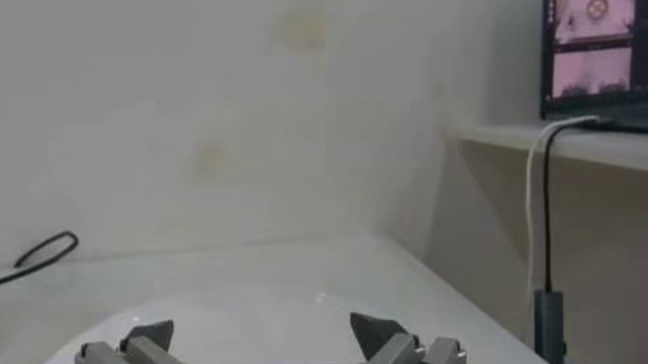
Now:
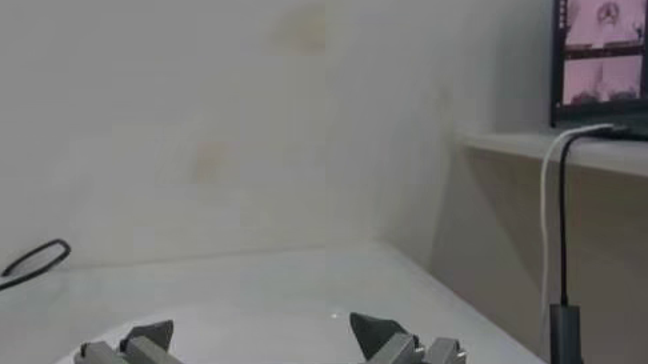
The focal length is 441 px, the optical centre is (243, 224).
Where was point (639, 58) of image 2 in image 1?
[628, 50]
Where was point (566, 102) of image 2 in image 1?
[555, 94]
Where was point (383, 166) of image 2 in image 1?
[379, 158]
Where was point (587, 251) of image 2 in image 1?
[580, 240]
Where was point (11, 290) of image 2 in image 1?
[23, 279]
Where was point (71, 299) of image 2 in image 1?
[79, 288]
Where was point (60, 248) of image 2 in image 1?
[69, 240]
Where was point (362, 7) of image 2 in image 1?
[356, 4]
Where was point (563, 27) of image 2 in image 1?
[552, 21]
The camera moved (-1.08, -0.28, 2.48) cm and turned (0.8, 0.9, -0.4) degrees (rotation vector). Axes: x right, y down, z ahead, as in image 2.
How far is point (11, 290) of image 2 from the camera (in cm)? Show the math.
In image 1: (23, 279)
Lens distortion: small
Without the rotation = (23, 279) rotated by (-0.8, -0.9, 0.4) degrees = (13, 284)
Shift in y = 284 - 290 = -6 px, too small to triangulate
Estimated depth: about 61.3 cm
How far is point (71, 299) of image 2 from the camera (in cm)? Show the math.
In image 1: (79, 288)
Lens distortion: small
Without the rotation = (79, 288) rotated by (-0.8, -0.9, 0.4) degrees = (70, 294)
Shift in y = 294 - 299 = -5 px, too small to triangulate
Estimated depth: about 56.7 cm
